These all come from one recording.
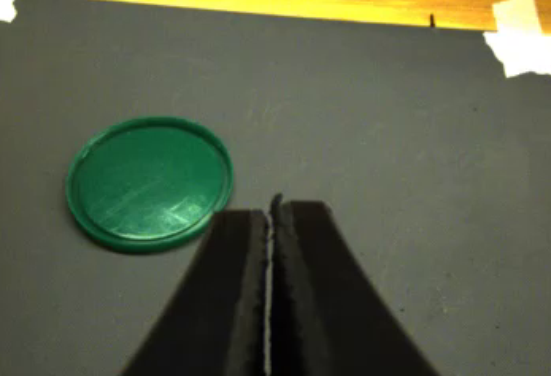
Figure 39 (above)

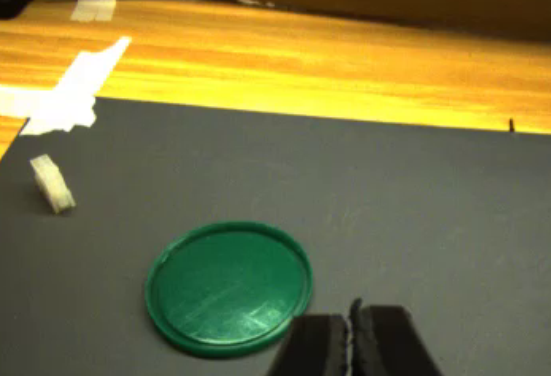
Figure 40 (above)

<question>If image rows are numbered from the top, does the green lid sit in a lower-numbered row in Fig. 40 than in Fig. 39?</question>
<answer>no</answer>
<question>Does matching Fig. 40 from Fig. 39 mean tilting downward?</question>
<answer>no</answer>
